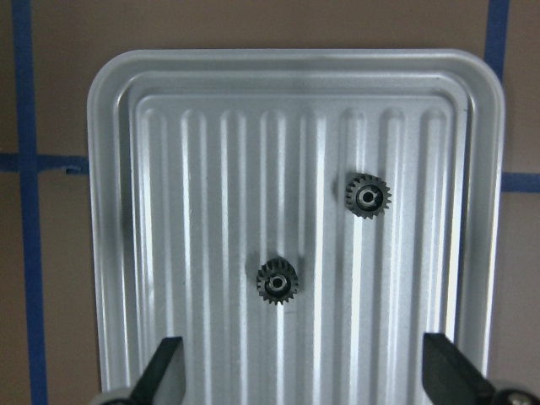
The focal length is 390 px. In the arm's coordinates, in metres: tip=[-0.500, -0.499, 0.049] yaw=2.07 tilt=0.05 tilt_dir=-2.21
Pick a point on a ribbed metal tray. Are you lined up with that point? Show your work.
Ribbed metal tray: pixel (118, 211)
Going straight down, the gripper lands at: (296, 305)
Gap right in the image ≈ -0.094 m
Gap up in the image ≈ 0.053 m
Image right, in the arm's axes = (cos(yaw), sin(yaw)) = (cos(2.07), sin(2.07)) = (-0.479, 0.878)
Image up, in the arm's axes = (-sin(yaw), cos(yaw)) = (-0.878, -0.479)
Move = gap right × image right + gap up × image up = -0.094 × (-0.479, 0.878) + 0.053 × (-0.878, -0.479) = (-0.002, -0.108) m
New position = tip + move = (-0.500, -0.499) + (-0.002, -0.108) = (-0.502, -0.607) m
Distance to move = √((-0.002)² + (-0.108)²) = 0.108 m
Lined up (within 0.02 m)? 0.108 ≥ 0.02, so no
